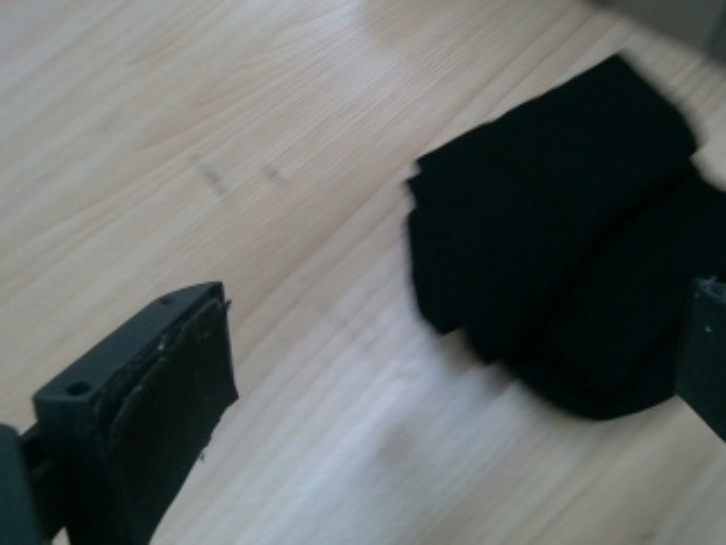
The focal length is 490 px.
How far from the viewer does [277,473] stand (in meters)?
0.16

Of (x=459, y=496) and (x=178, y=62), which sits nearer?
(x=459, y=496)

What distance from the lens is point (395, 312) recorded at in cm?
17.6

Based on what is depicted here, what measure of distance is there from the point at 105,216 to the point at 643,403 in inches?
8.78

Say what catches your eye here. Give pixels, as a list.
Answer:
- cloth [588,250]

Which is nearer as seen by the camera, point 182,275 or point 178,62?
point 182,275

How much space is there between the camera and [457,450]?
152mm

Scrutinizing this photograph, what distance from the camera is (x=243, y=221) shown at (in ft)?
0.68

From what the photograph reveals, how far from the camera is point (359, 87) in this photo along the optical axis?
221 mm

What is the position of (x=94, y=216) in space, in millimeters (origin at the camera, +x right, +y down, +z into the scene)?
(-120, -25, 229)

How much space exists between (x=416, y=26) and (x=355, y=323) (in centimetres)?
14.6

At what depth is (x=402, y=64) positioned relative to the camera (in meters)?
0.22

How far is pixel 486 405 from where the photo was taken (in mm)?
155

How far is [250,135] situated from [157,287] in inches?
3.06

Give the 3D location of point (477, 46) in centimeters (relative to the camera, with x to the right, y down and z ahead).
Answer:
(5.1, -10.0, 21.5)

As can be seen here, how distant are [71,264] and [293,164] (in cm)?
10.5

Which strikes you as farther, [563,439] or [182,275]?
[182,275]

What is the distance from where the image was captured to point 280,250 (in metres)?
0.20
